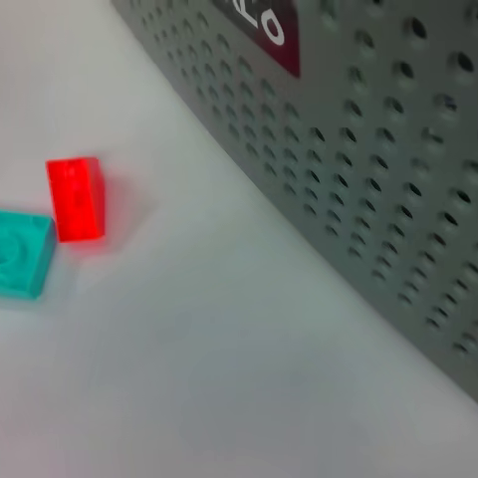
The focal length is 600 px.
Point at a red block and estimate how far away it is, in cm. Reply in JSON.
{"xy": [75, 179], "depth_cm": 22.7}
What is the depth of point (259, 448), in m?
0.201
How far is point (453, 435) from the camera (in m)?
0.199
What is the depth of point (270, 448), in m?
0.201
